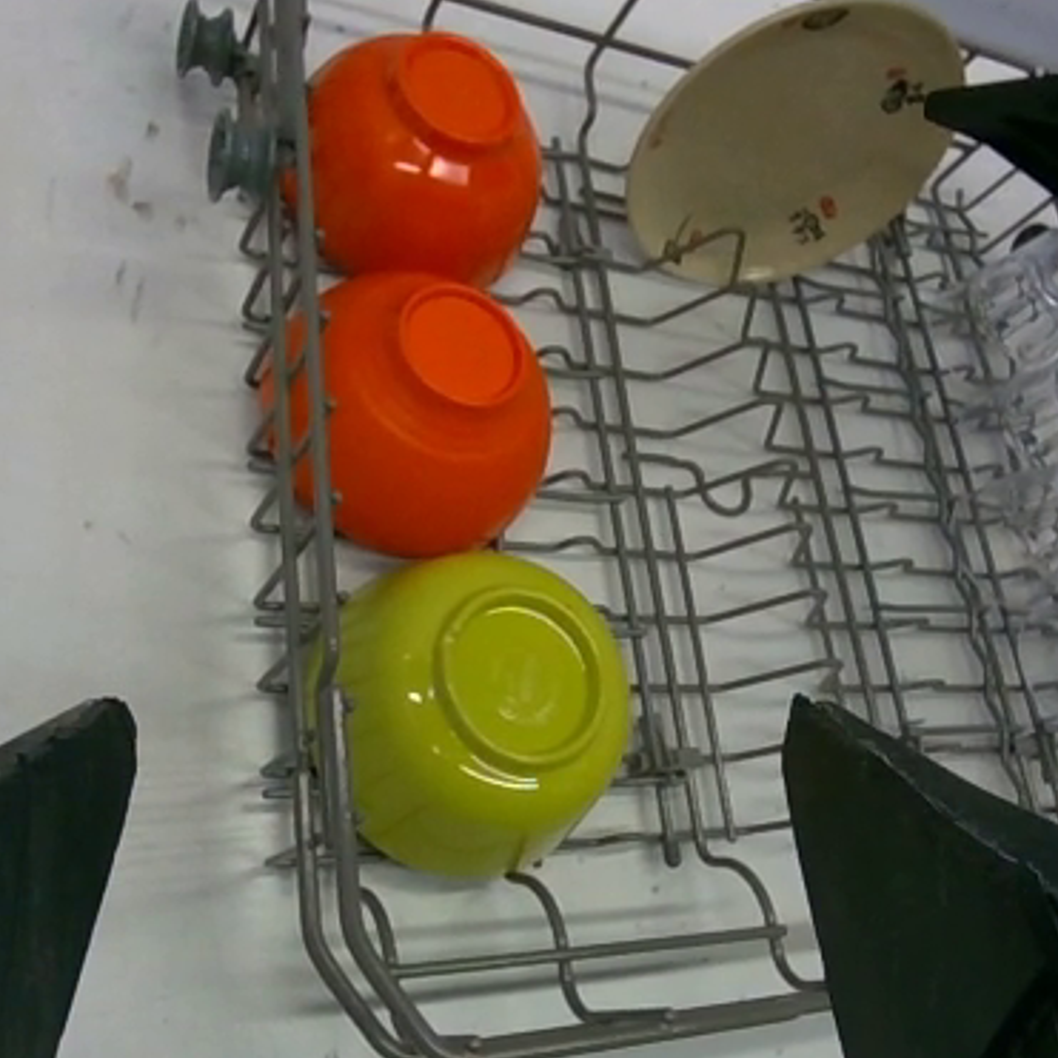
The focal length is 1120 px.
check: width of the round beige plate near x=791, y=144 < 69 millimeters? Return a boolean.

false

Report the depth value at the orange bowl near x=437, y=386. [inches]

15 inches

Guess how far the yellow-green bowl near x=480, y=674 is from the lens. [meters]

0.35 meters

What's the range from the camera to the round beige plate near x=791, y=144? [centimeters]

49 centimeters

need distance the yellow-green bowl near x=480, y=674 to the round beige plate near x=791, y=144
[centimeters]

30 centimeters

